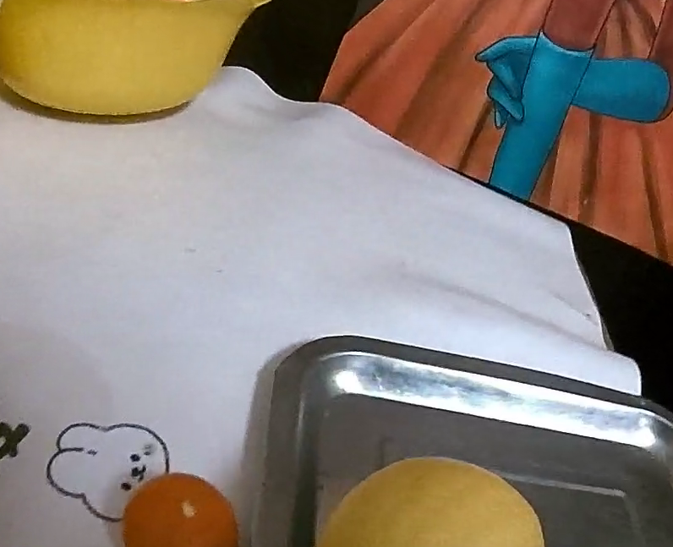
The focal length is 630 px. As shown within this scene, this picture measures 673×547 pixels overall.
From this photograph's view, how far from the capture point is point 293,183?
0.401m

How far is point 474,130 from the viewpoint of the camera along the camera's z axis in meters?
0.781

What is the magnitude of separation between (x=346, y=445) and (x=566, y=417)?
0.109 meters

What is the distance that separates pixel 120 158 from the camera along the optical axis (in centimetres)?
36.1

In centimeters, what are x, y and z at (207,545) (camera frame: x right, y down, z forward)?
(-3.6, 6.9, 15.1)

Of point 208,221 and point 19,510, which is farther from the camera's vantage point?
point 208,221

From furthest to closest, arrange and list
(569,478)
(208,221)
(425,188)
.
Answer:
1. (425,188)
2. (208,221)
3. (569,478)

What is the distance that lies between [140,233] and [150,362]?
0.301 ft

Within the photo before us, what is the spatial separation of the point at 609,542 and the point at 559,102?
652 millimetres

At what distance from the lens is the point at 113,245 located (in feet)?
0.940

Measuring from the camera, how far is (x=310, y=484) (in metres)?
0.199

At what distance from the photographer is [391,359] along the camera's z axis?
0.835ft

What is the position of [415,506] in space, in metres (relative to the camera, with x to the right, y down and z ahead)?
(0.017, 0.050, 0.129)

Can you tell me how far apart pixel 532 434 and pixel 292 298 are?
0.125m

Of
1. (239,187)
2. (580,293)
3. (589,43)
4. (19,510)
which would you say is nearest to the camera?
(19,510)

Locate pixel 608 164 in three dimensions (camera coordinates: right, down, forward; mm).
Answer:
(354, -159, 782)

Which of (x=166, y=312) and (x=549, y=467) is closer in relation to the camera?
(x=549, y=467)

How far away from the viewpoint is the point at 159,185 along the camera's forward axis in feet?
1.139

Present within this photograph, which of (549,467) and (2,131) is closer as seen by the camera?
(549,467)

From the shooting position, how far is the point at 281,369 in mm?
238

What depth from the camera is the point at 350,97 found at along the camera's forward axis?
30.42 inches

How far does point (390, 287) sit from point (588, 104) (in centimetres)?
55.3

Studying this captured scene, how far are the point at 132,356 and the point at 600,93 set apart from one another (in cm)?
69.9
